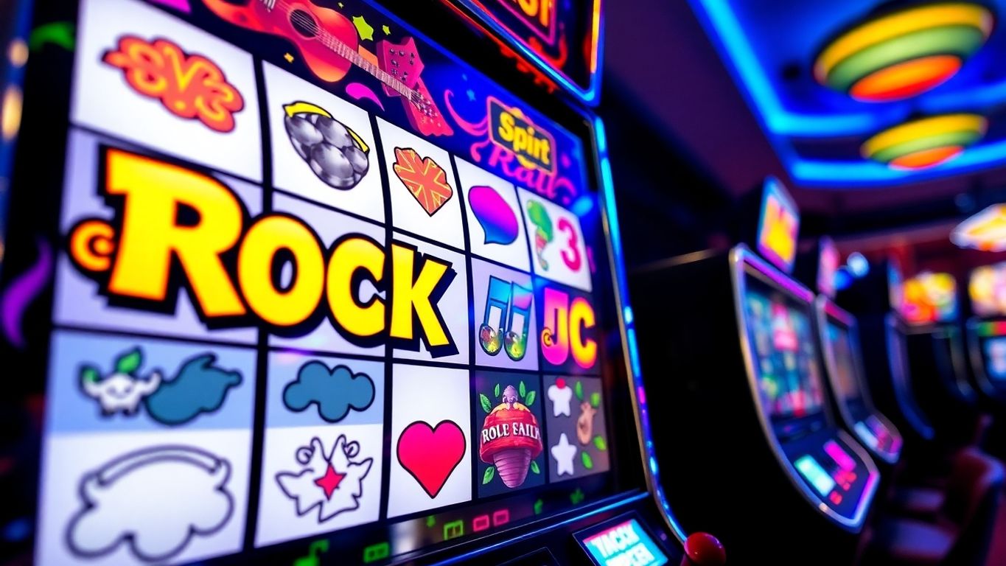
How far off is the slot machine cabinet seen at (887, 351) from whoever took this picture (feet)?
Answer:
Depth: 9.9 ft.
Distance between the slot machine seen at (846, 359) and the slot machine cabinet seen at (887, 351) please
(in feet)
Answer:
It's about 2.2 ft.
